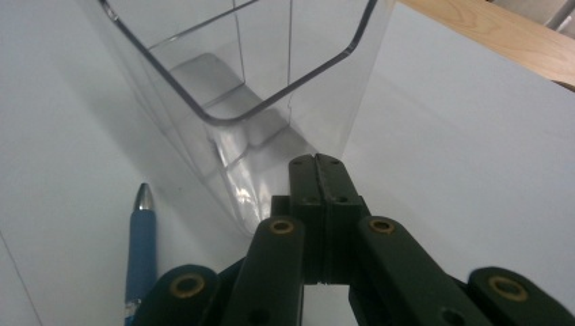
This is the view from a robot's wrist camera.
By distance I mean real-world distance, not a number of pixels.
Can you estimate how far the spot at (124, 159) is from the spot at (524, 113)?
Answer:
about 24cm
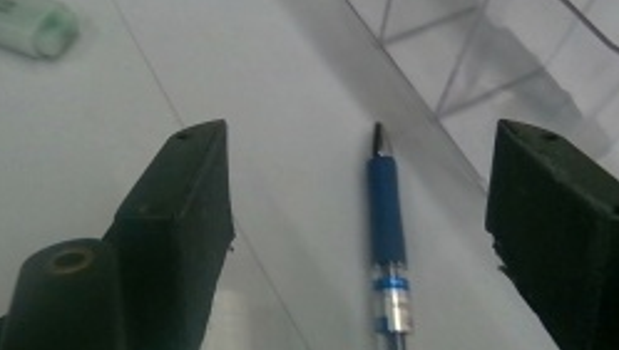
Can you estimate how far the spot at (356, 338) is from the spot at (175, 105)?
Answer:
about 11cm
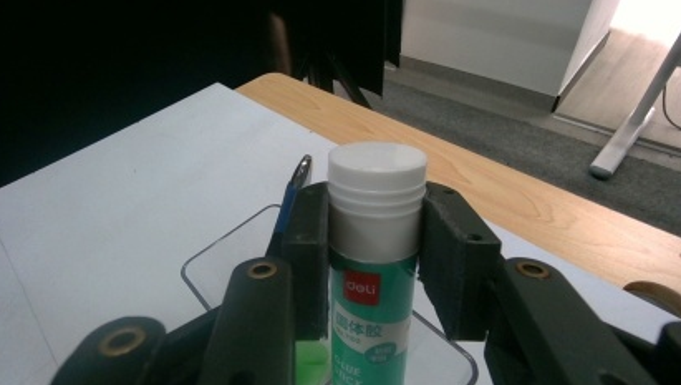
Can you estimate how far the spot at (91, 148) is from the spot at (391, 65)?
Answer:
about 163cm
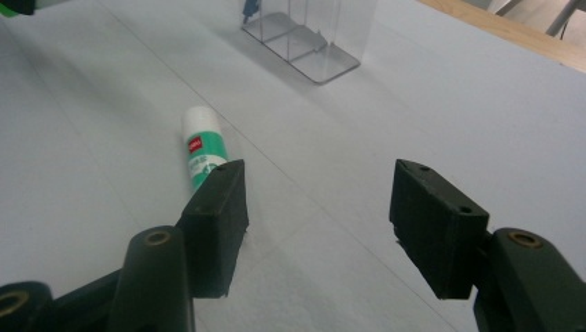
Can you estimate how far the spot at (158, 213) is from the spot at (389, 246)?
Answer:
about 14cm
